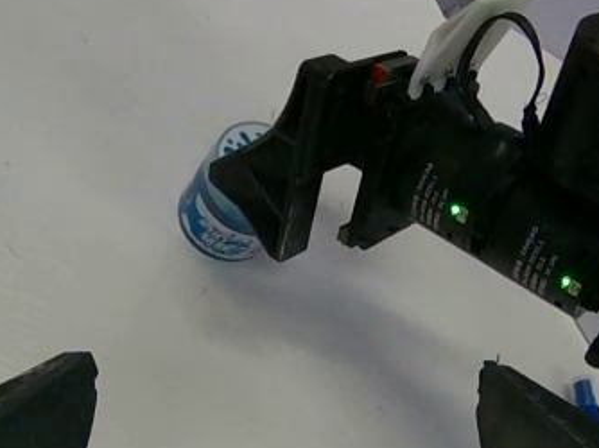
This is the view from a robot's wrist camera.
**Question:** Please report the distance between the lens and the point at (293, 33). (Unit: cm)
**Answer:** 59.0 cm from the camera.

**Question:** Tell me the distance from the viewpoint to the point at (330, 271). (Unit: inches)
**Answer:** That's 19.7 in.

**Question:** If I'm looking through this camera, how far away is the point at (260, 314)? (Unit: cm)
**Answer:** Roughly 45.9 cm.

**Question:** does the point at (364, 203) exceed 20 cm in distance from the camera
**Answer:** yes

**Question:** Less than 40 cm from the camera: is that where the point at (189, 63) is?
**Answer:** no

